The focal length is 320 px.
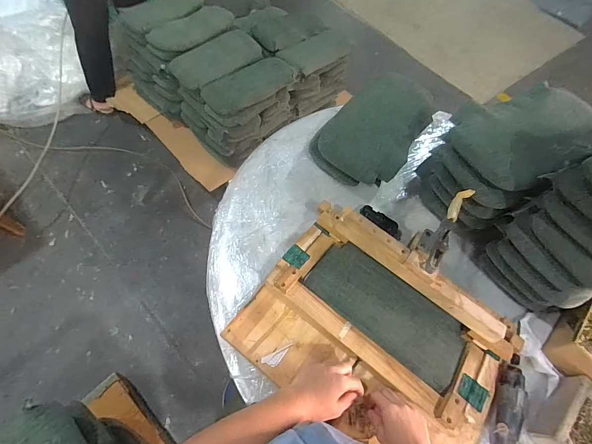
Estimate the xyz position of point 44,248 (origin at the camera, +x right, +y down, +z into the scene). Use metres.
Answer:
(-1.165, 0.124, 1.535)

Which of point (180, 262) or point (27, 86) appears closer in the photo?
point (180, 262)

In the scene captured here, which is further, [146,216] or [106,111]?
[106,111]

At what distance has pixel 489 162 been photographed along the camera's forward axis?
0.69 meters

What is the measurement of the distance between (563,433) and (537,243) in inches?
14.25

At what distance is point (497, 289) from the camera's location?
834 millimetres

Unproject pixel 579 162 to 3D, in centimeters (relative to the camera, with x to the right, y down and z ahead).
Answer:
(51.9, -10.9, 58.2)

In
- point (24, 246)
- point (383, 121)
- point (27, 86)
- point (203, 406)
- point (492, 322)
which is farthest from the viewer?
point (27, 86)

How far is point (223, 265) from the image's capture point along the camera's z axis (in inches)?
31.12

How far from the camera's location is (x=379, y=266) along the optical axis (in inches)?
29.50

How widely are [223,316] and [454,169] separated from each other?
65.1cm

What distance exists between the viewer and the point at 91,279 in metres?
1.49

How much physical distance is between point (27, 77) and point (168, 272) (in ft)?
4.59

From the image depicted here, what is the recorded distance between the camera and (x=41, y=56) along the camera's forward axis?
6.056 ft

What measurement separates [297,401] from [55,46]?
230.0 cm

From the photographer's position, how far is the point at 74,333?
1.37 metres

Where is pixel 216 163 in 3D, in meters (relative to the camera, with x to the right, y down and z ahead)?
(-0.430, -0.319, 1.771)

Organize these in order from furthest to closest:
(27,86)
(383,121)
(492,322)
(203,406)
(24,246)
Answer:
(27,86), (24,246), (203,406), (383,121), (492,322)

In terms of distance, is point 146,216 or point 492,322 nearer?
point 492,322

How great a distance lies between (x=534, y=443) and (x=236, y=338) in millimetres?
639

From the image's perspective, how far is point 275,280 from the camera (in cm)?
71.4

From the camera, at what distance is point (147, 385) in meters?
1.31

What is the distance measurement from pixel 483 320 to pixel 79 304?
60.64 inches
